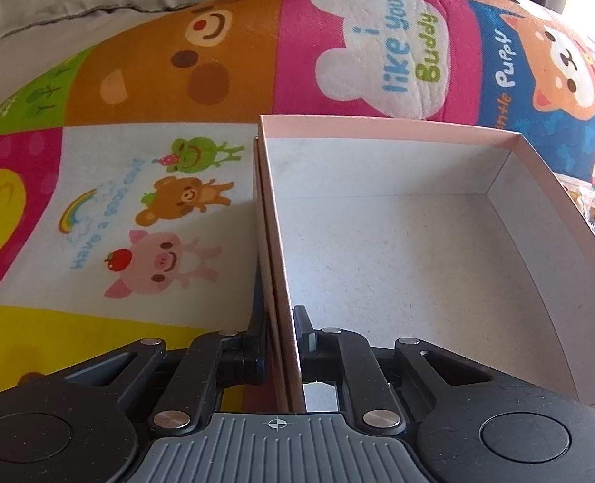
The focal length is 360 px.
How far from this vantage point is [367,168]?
213mm

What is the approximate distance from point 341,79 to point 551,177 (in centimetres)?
19.1

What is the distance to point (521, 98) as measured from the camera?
11.67 inches

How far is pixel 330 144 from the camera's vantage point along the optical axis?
0.651ft

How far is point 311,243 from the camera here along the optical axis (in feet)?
0.67

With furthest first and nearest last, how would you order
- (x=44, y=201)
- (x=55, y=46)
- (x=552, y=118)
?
1. (x=55, y=46)
2. (x=552, y=118)
3. (x=44, y=201)

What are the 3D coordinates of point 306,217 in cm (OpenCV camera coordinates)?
(0.5, -1.5, 21.5)

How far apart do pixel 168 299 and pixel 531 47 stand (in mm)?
427

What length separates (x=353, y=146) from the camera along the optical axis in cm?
20.1

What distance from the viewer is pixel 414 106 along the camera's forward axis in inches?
11.70

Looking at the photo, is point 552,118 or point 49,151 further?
point 552,118

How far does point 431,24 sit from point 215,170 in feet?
0.82

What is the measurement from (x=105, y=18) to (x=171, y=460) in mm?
967

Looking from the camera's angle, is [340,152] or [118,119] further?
[118,119]

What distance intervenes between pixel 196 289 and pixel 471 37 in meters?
0.34

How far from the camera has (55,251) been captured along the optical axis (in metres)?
0.21

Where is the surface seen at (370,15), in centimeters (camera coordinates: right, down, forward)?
(7.1, -20.9, 27.7)

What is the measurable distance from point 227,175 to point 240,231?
0.06 meters

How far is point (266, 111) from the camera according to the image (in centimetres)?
29.1

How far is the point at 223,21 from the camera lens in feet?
0.90

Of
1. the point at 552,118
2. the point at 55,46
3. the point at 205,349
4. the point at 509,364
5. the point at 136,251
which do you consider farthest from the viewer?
the point at 55,46

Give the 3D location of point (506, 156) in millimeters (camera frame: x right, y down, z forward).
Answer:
(154, -60, 222)

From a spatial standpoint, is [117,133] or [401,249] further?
[117,133]
